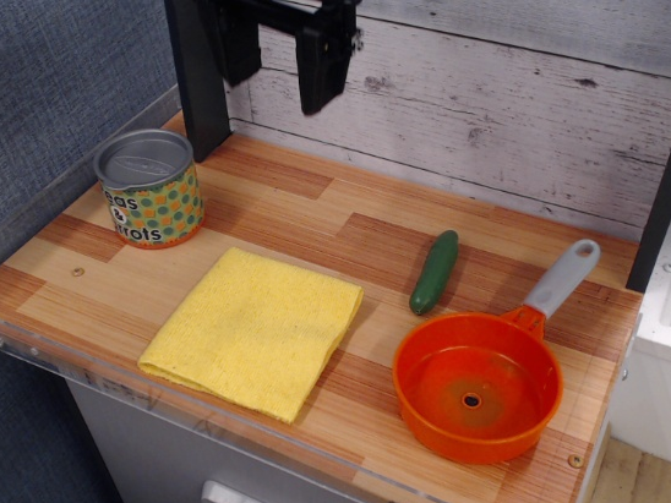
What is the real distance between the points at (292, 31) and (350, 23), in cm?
3.5
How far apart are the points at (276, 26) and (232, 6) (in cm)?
2.9
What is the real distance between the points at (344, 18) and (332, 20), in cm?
0.7
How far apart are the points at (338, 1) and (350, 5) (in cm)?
0.6
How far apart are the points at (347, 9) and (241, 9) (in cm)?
6.7
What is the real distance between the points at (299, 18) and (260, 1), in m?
0.027
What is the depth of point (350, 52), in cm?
35.1
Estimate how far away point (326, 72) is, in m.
0.362
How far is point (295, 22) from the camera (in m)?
0.360
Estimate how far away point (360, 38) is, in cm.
35.3
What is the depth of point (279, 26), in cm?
36.8
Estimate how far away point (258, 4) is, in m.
0.370
